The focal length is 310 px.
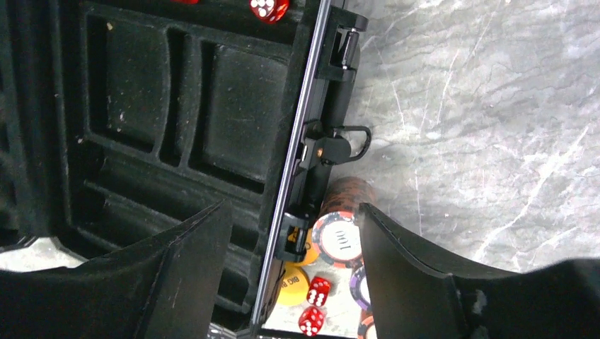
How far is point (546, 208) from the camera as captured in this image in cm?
21.8

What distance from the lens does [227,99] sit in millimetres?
228

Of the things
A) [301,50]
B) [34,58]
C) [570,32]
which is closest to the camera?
[301,50]

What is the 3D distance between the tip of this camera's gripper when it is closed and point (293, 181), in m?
0.04

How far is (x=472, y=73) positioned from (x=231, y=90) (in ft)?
0.55

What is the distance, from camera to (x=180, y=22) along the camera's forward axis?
0.20 metres

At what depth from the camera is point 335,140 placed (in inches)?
7.56

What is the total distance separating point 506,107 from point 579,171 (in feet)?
0.22

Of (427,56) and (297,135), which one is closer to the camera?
(297,135)

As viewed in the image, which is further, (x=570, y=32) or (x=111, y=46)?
(x=111, y=46)

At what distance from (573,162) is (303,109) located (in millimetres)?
189

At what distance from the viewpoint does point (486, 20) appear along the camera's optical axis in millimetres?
193

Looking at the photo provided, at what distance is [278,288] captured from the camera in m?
0.25

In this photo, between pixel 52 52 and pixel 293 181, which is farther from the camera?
pixel 52 52

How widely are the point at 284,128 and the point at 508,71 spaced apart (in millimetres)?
152

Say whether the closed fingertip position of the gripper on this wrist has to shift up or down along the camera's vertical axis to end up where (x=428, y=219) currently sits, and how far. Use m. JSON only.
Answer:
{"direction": "down", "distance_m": 0.022}

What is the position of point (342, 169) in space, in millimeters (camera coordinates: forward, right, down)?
(245, 29, 1)

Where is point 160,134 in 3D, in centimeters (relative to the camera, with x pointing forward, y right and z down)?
(24.1, -11.5, -2.6)

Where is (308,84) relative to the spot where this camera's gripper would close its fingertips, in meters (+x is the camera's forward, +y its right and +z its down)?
(0.011, 0.007, -0.062)

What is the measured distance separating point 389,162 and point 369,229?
0.12 metres

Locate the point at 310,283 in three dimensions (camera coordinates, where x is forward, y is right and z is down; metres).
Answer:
(0.274, 0.004, 0.103)

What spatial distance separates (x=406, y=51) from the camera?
20.9cm

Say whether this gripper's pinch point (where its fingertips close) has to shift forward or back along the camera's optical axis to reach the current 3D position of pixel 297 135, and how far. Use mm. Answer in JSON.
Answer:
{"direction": "forward", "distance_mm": 21}

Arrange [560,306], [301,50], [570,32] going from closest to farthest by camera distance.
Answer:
[560,306] → [301,50] → [570,32]

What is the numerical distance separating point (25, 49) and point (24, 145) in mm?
73

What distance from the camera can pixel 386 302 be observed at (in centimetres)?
9.5

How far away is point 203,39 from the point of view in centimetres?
20.5
